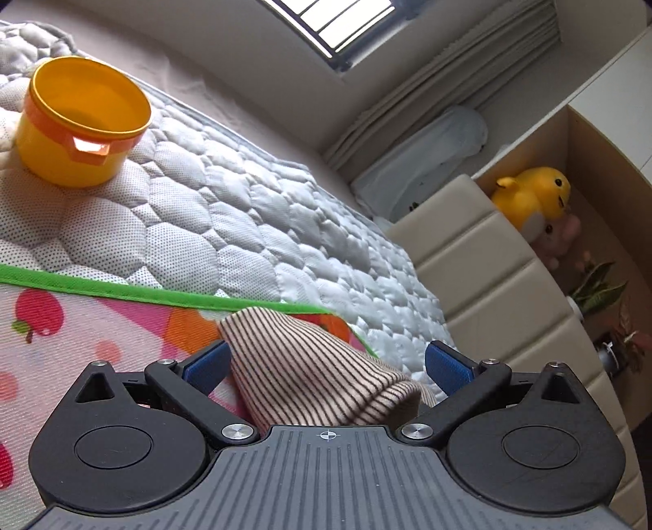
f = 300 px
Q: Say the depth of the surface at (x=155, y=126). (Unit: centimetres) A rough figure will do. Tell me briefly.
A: The range from the camera to the surface at (x=155, y=126) is 30 cm.
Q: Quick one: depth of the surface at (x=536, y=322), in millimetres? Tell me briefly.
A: Measured from the camera, the surface at (x=536, y=322) is 644 mm away.
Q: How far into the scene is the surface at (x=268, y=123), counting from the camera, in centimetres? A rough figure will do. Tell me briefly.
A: The estimated depth of the surface at (x=268, y=123) from the camera is 117 cm.
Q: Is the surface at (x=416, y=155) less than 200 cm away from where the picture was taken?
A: Yes.
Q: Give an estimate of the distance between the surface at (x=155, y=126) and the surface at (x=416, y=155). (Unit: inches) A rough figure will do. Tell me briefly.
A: The estimated distance from the surface at (x=416, y=155) to the surface at (x=155, y=126) is 55 in.
